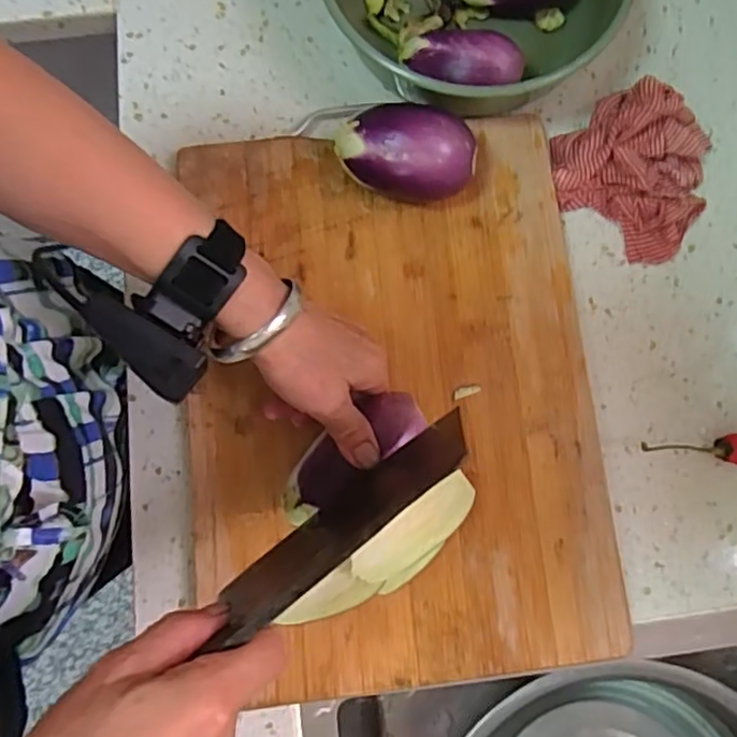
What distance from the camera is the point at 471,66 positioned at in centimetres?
43.0

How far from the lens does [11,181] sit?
30.3 centimetres

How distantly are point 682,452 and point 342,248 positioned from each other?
11.64 inches

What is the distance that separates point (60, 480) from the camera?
0.391 metres

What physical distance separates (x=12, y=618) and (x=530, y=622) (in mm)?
312

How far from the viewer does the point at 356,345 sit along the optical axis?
393mm

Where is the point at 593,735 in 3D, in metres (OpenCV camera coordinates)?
(0.215, 0.337, 0.638)

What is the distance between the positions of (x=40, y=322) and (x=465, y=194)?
303 millimetres

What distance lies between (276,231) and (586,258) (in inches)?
9.49

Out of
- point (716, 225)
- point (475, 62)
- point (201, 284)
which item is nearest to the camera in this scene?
point (201, 284)

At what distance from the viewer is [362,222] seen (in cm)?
47.3

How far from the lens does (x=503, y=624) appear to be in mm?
455

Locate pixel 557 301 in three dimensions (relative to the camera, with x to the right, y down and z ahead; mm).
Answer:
(142, -52, 461)

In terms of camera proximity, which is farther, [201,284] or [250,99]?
[250,99]

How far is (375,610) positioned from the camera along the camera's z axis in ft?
1.506

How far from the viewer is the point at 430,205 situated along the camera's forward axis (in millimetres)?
473

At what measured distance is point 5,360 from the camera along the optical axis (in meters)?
0.323

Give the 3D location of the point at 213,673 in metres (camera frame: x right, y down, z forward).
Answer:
(-0.061, 0.121, 0.288)

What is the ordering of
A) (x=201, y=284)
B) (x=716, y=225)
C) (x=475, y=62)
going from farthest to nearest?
(x=716, y=225), (x=475, y=62), (x=201, y=284)

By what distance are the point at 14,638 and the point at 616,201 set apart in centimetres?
48.2

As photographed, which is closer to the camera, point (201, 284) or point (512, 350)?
point (201, 284)

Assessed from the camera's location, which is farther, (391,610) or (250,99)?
(250,99)

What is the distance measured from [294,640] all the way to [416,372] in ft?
0.636
